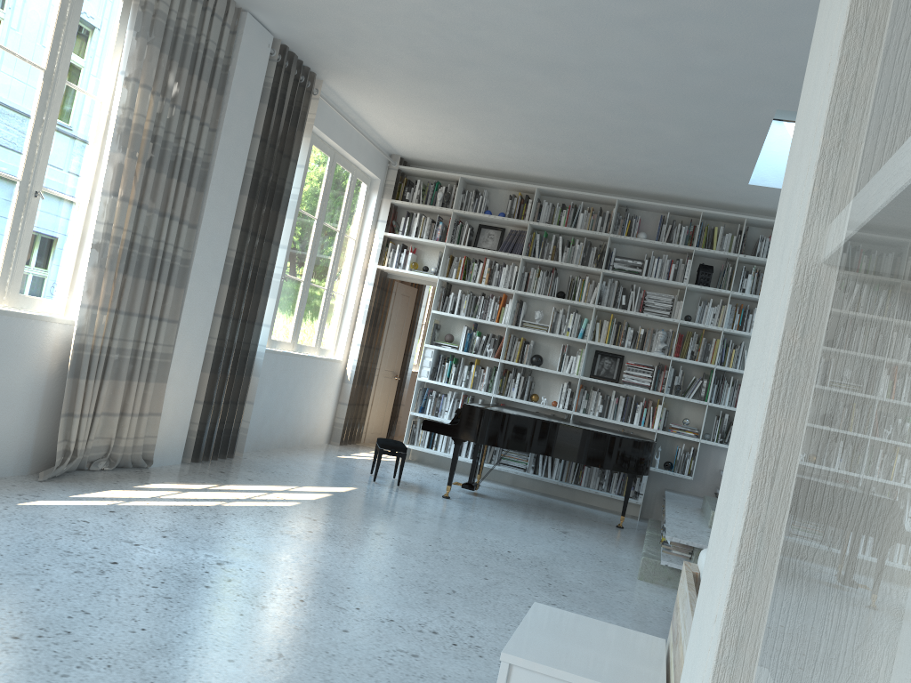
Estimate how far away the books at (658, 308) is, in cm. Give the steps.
Endpoints: (643, 307), (672, 308)
True span ~ 29.3 cm
Span in the image = sqrt((672 - 643)**2 + (308 - 307)**2) = 29 px
Focal length ~ 790 px
Depth = focal length * true span / span in the image = 790 * 29.3 / 29 = 798.2 cm
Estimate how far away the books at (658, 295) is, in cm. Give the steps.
Endpoints: (645, 295), (675, 297)
True span ~ 30.4 cm
Span in the image = sqrt((675 - 645)**2 + (297 - 295)**2) = 30 px
Depth = focal length * true span / span in the image = 790 * 30.4 / 30 = 800.5 cm
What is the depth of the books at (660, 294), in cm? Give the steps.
Endpoints: (645, 294), (674, 295)
True span ~ 29.5 cm
Span in the image = sqrt((674 - 645)**2 + (295 - 294)**2) = 29 px
Depth = focal length * true span / span in the image = 790 * 29.5 / 29 = 803.6 cm
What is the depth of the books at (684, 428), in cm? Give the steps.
Endpoints: (669, 425), (699, 430)
True span ~ 30.2 cm
Span in the image = sqrt((699 - 669)**2 + (430 - 425)**2) = 30 px
Depth = focal length * true span / span in the image = 790 * 30.2 / 30 = 795.3 cm
